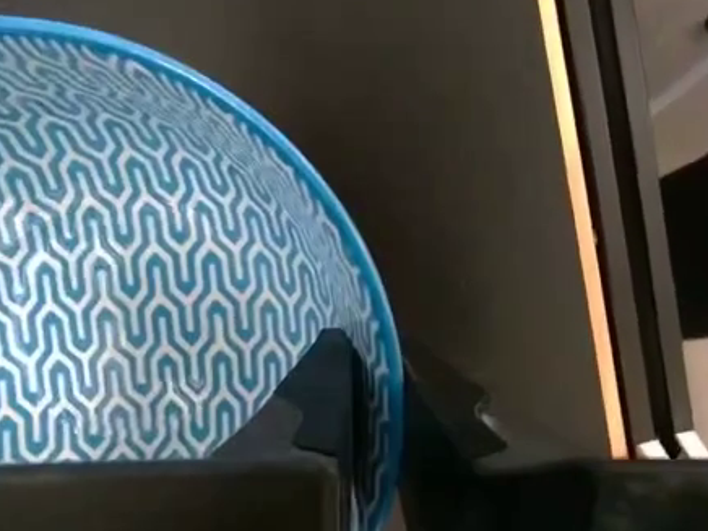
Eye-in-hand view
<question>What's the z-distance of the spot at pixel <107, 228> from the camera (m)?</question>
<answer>Roughly 0.116 m</answer>
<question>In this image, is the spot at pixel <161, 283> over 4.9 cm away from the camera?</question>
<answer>Yes</answer>
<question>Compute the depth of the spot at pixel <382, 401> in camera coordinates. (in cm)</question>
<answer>Roughly 9.3 cm</answer>
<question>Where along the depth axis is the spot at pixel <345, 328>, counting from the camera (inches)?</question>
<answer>Roughly 4.3 in</answer>
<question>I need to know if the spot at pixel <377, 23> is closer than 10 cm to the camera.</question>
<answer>No</answer>
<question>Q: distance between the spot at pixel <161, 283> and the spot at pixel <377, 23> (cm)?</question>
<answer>Roughly 11.3 cm</answer>
